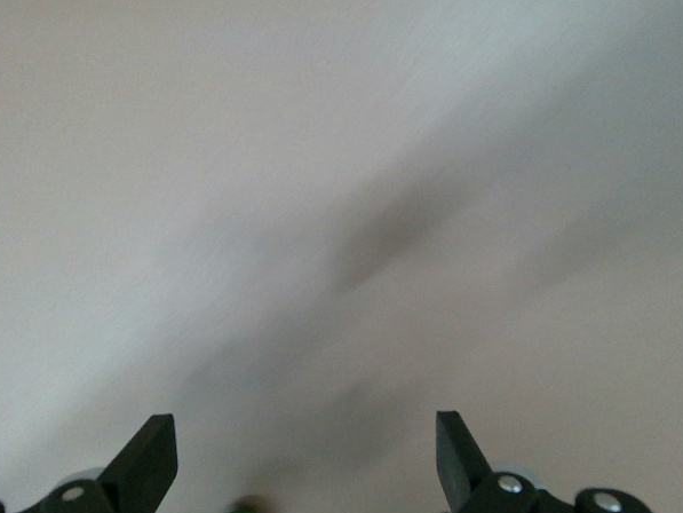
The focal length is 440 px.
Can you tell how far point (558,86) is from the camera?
about 194 mm
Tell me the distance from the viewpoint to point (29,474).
about 284 mm
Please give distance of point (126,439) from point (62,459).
about 50 mm
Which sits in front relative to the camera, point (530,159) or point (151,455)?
point (151,455)
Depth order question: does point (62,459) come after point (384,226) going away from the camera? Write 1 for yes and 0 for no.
1
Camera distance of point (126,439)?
about 268 mm
